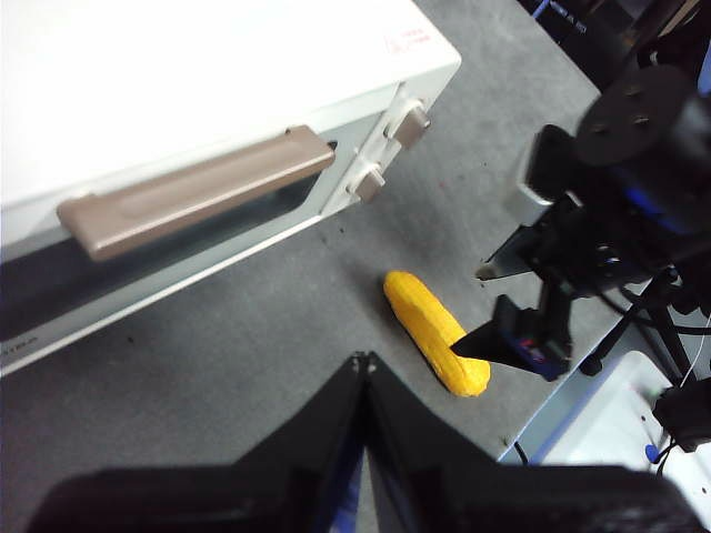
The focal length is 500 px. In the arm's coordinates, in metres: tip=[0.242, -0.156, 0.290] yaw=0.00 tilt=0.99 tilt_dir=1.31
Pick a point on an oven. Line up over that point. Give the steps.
Oven: pixel (168, 67)
Going straight down, the gripper lands at: (215, 525)
Offset right in the picture ≈ -0.078 m
Offset up in the picture ≈ 0.175 m
Picture right, in the arm's axes = (cos(yaw), sin(yaw)) = (cos(0.00), sin(0.00)) = (1.000, 0.000)
Picture up, in the arm's axes = (-sin(yaw), cos(yaw)) = (0.000, 1.000)
Move = offset right × picture right + offset up × picture up = -0.078 × (1.000, 0.000) + 0.175 × (0.000, 1.000) = (-0.078, 0.175) m
Target = tip + move = (0.242, -0.156) + (-0.078, 0.175) = (0.164, 0.019) m
Length of the move = √((-0.078)² + 0.175²) = 0.192 m
Already lined up (within 0.02 m)? 0.192 ≥ 0.02, so no
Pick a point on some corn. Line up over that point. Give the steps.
Corn: pixel (433, 331)
Going straight down, the gripper lands at: (215, 525)
Offset right in the picture ≈ 0.160 m
Offset up in the picture ≈ 0.155 m
Picture right, in the arm's axes = (cos(yaw), sin(yaw)) = (cos(0.00), sin(0.00)) = (1.000, 0.000)
Picture up, in the arm's axes = (-sin(yaw), cos(yaw)) = (0.000, 1.000)
Move = offset right × picture right + offset up × picture up = 0.160 × (1.000, 0.000) + 0.155 × (0.000, 1.000) = (0.160, 0.155) m
Target = tip + move = (0.242, -0.156) + (0.160, 0.155) = (0.402, -0.001) m
Length of the move = √(0.160² + 0.155²) = 0.223 m
Already lined up (within 0.02 m)? 0.223 ≥ 0.02, so no
